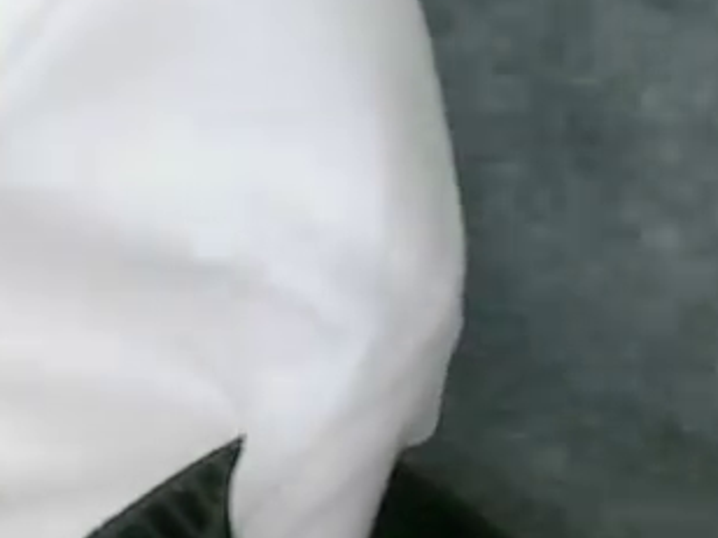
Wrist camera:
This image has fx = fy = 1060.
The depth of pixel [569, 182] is 12.4 cm.
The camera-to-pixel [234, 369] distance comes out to 12.7 cm.
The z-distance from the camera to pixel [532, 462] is 13.7 cm.
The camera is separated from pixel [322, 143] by 11.9 cm.
